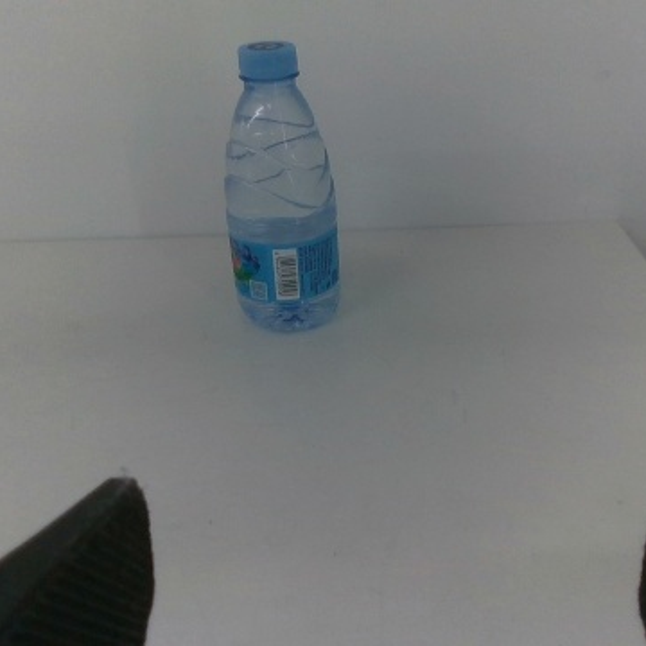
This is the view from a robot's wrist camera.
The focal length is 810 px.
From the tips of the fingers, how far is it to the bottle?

approx. 363mm

